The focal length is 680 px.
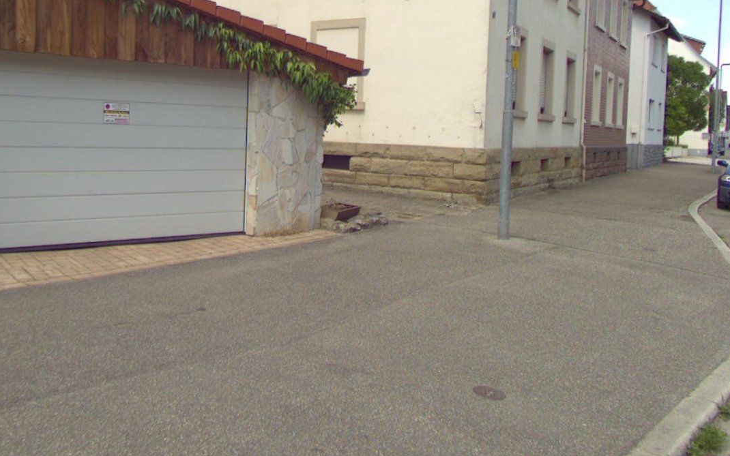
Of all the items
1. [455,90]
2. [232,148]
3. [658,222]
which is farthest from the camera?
[455,90]

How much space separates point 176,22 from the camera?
711 cm

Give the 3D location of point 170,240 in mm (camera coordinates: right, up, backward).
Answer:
(-2255, -158, -7694)

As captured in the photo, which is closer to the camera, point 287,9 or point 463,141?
point 463,141

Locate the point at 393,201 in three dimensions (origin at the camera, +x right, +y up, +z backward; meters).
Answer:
(0.50, 0.49, -12.98)

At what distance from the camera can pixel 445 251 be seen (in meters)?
8.06

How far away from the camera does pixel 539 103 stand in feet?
53.2

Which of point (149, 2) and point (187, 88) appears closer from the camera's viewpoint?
point (149, 2)

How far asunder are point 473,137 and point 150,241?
24.2 ft

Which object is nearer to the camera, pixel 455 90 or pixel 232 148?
pixel 232 148

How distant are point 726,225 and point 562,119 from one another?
607cm

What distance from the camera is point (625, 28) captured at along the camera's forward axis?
26.9 metres

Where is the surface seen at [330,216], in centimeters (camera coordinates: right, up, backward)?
(-50, 16, -956)

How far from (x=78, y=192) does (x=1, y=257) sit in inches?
41.5

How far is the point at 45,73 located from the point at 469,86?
8.52 m

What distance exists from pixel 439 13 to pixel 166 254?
27.3ft

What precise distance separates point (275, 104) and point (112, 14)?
233 cm

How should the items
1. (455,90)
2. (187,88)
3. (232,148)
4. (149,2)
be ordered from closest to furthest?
(149,2) → (187,88) → (232,148) → (455,90)

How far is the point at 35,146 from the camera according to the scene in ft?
21.5

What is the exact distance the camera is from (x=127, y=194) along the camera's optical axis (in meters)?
7.29

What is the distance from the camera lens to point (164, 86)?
24.4 ft

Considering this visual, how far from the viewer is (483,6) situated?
12.8 m

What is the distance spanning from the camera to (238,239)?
312 inches
